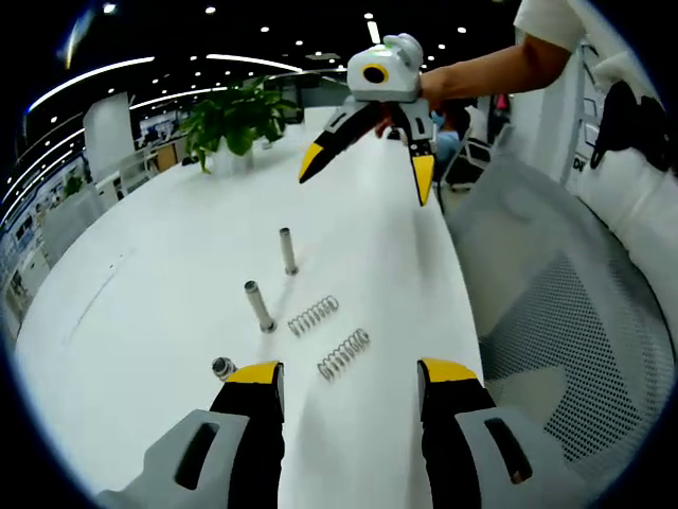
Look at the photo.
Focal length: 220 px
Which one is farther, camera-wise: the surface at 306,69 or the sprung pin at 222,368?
surface at 306,69
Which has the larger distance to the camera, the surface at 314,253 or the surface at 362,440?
surface at 314,253
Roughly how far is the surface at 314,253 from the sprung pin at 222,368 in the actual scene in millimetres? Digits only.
201
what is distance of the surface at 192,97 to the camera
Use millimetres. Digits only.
3652
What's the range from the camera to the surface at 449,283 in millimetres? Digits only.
256
